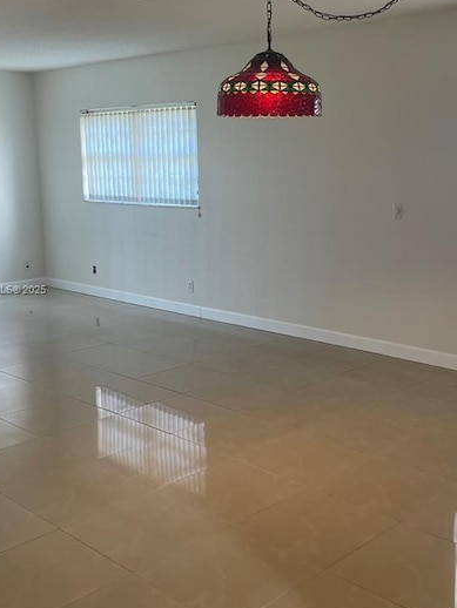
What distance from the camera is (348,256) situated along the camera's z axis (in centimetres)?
583

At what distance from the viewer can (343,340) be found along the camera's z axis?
236 inches

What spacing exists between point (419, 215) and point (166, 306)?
3259mm

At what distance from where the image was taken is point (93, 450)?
402 centimetres

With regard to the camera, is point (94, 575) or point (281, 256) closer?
point (94, 575)

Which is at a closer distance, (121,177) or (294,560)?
(294,560)

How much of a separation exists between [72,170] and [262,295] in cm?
330

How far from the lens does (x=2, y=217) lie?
8.79 m

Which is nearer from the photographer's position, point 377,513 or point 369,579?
point 369,579

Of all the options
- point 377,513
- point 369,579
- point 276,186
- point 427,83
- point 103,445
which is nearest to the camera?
point 369,579

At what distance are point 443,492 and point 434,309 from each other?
7.16 feet

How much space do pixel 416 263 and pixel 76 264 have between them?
4764mm

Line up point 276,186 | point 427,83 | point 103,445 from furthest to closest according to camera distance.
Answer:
point 276,186
point 427,83
point 103,445

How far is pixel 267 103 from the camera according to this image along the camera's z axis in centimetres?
319

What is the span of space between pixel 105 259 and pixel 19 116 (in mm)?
2086

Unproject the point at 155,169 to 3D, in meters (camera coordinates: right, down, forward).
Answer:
(-0.76, -1.41, 7.54)

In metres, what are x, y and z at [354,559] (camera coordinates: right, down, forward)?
(0.50, 1.02, 2.87)

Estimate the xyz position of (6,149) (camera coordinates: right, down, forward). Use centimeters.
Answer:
(-264, -185, 872)

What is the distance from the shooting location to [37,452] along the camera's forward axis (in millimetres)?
4021

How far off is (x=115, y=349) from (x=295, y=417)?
2220 mm

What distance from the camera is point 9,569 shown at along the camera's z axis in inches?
114

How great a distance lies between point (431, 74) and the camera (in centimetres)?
506

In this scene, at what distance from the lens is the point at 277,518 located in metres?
3.21
